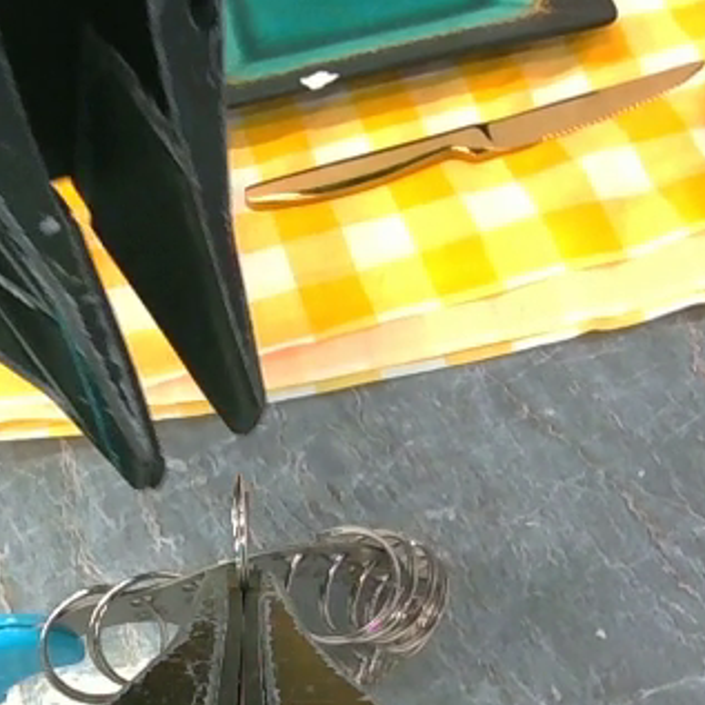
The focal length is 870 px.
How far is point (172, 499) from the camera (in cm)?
33.1
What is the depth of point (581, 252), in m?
0.35
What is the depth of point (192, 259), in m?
0.17
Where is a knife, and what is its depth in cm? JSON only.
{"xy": [512, 132], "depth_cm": 38.3}
